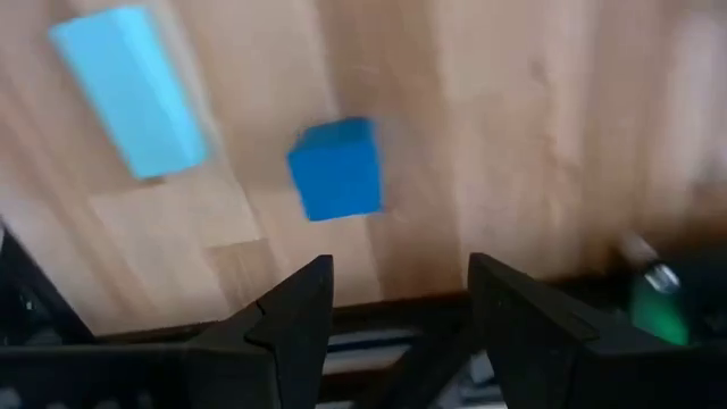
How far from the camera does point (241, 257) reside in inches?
7.82

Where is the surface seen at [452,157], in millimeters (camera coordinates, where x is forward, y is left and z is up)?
(166, -37, 22)

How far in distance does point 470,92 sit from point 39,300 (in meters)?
0.264

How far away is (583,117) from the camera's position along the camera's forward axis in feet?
0.508

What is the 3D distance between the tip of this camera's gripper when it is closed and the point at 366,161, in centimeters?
4.4

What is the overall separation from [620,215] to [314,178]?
0.488ft

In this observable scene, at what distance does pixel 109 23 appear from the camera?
0.129 m

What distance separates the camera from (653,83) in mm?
147

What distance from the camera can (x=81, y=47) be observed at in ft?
0.435

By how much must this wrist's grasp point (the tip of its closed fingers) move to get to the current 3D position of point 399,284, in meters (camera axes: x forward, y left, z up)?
(0.095, -0.005, -0.025)

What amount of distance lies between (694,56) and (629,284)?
0.334 feet

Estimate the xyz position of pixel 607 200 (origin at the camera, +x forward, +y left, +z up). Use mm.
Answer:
(174, -113, 2)

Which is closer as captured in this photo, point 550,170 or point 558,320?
point 558,320

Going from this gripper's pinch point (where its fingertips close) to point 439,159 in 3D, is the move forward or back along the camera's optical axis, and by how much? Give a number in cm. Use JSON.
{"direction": "forward", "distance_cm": 5.8}

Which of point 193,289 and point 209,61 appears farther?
point 193,289

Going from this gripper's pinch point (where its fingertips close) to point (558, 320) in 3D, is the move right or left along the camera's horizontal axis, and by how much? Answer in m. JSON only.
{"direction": "right", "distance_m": 0.023}

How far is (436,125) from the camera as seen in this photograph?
0.522 feet

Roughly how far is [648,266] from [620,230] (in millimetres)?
22

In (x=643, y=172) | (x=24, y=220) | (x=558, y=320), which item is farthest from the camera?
(x=24, y=220)

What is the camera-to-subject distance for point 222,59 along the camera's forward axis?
0.489 feet

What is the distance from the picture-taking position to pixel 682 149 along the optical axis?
0.524 ft

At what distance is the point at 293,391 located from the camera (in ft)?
0.227

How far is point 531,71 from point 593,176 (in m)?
0.060

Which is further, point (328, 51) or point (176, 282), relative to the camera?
point (176, 282)

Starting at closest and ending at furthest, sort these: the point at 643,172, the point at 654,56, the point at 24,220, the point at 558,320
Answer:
the point at 558,320 → the point at 654,56 → the point at 643,172 → the point at 24,220

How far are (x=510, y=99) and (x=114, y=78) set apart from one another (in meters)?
0.156

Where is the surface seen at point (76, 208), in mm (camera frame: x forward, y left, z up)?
(187, 151, -1)
